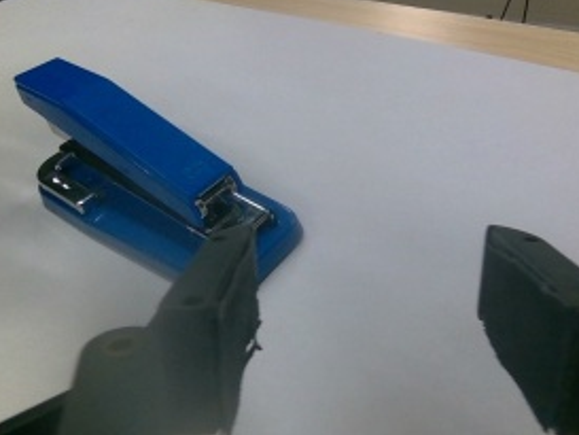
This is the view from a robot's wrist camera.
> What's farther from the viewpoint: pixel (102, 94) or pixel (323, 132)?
Pixel (323, 132)
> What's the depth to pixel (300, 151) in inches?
9.3 in
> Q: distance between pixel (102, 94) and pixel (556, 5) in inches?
52.8 in
